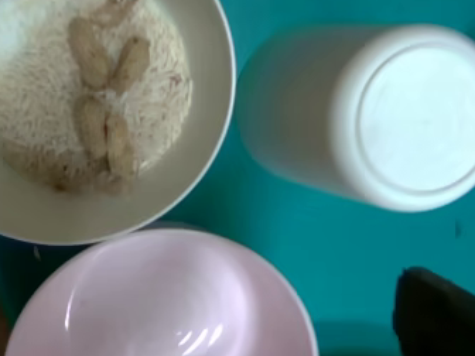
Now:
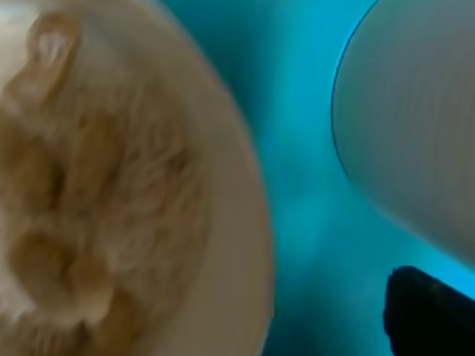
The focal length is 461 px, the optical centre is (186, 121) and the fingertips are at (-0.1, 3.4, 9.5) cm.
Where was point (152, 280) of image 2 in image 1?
[150, 142]
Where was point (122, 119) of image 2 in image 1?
[152, 47]
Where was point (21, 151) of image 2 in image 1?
[96, 50]
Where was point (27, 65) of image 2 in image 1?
[105, 5]
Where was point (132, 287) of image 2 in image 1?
[137, 143]
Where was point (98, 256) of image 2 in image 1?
[121, 123]
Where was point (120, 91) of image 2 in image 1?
[157, 31]
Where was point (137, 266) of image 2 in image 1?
[143, 131]
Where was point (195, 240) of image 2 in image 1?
[181, 122]
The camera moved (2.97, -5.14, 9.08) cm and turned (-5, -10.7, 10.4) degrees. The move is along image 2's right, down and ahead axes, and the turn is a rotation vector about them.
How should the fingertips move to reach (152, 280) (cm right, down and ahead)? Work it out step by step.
Same point in image 1: (150, 142)
Lens distortion: small
Without the rotation = (150, 142) rotated by (5, 10.7, -10.4) degrees = (237, 100)
Shift in y = 100 - 280 = -180 px
Pixels from centre = 100 - 121 = -21 px
Depth = (focal length * move down - pixels from centre * move ahead) / shift = (461 * (-5.14) - (-21) * 9.08) / (-180) = (-2369.54 - (-190.68)) / (-180) = -2178.86 / (-180) = 12.1 cm
Right of the camera = (x - centre x) * depth / focal length = (152 - 186) * 12.1 / 461 = -0.9 cm
Down from the camera = (y - centre y) * depth / focal length = (280 - 121) * 12.1 / 461 = 4.2 cm
From the fingertips = (right, down, depth) - fingertips = (-0.9, 4.2, 12.1) - (-0.1, 3.4, 9.5) = (-0.8, 0.8, 2.6) cm
Between the fingers? no
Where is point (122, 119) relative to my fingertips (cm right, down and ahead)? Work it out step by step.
Same point in image 1: (152, 47)
Lens distortion: small
Without the rotation = (152, 47) rotated by (5, 10.7, -10.4) degrees = (221, 5)
Shift in y = 5 - 119 = -114 px
Pixels from centre = 5 - 121 = -116 px
Depth = (focal length * move down - pixels from centre * move ahead) / shift = (461 * (-5.14) - (-116) * 9.08) / (-114) = (-2369.54 - (-1053.28)) / (-114) = -1316.26 / (-114) = 11.5 cm
Right of the camera = (x - centre x) * depth / focal length = (122 - 186) * 11.5 / 461 = -1.6 cm
Down from the camera = (y - centre y) * depth / focal length = (119 - 121) * 11.5 / 461 = 0.0 cm
From the fingertips = (right, down, depth) - fingertips = (-1.6, 0.0, 11.5) - (-0.1, 3.4, 9.5) = (-1.5, -3.4, 2.0) cm
Between the fingers? no
